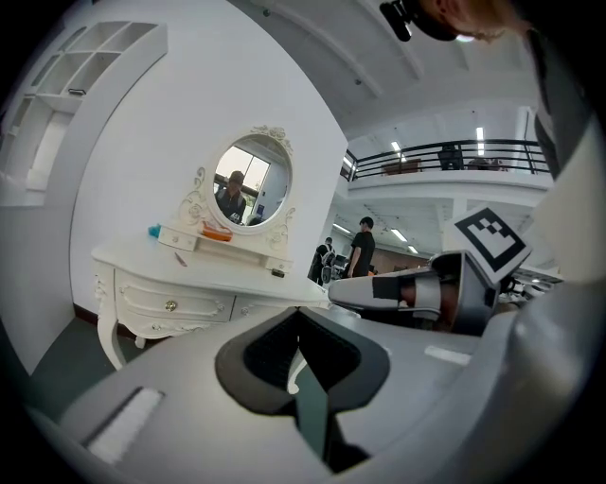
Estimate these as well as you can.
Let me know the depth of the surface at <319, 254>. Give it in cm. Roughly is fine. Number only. 356
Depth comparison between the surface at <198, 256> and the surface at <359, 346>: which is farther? surface at <198, 256>
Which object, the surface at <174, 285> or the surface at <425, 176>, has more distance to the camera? surface at <425, 176>
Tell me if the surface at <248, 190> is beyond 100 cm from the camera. no
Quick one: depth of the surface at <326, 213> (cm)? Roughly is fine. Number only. 117
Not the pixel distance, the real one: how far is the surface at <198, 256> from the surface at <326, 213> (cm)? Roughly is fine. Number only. 96
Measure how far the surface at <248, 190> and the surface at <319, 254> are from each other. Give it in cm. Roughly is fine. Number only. 295
